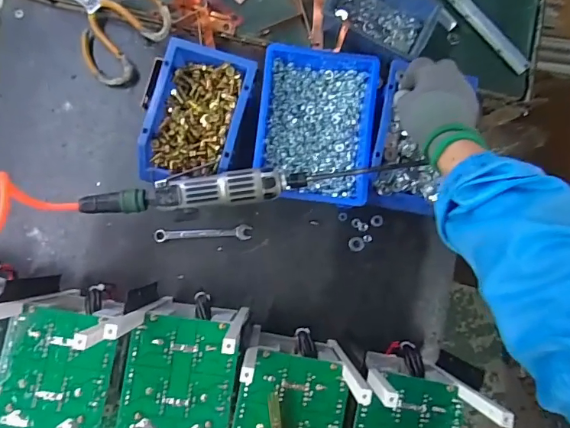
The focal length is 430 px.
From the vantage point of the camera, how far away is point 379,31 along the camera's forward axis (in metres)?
0.607

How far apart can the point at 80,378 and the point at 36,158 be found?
1.002 ft

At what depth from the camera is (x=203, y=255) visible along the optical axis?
588 mm

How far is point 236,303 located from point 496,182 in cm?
35.7

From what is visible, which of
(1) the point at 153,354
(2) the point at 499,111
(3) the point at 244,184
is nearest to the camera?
(1) the point at 153,354

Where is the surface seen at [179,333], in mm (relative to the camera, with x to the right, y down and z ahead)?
(-110, 124, 449)

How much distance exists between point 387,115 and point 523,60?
0.785ft

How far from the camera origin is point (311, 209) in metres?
0.598

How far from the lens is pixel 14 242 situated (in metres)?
0.574

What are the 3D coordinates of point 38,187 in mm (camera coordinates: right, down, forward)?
(-330, -35, 577)

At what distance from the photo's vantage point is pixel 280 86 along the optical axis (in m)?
0.576

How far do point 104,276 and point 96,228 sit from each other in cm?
6.5

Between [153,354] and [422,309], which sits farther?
[422,309]

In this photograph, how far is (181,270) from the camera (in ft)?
1.925

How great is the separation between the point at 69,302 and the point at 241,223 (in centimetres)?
23.1

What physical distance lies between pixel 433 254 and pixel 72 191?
49.9cm

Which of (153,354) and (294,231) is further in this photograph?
(294,231)

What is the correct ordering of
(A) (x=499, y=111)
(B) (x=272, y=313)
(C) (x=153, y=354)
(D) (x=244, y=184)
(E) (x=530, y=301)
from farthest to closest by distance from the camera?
(A) (x=499, y=111), (B) (x=272, y=313), (D) (x=244, y=184), (C) (x=153, y=354), (E) (x=530, y=301)

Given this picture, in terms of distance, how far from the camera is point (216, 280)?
0.587m

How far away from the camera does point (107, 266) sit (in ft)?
1.910

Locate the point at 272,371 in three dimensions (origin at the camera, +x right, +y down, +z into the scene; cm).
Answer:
(-1.3, 16.3, 44.8)

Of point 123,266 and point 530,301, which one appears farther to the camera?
point 123,266

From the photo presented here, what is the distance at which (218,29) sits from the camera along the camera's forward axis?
60.4 centimetres
